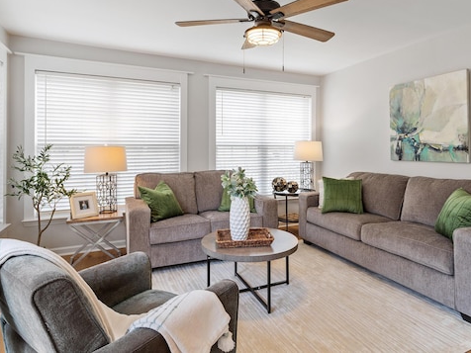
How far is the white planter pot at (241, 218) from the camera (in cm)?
263.3
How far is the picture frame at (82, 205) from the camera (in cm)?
337.7
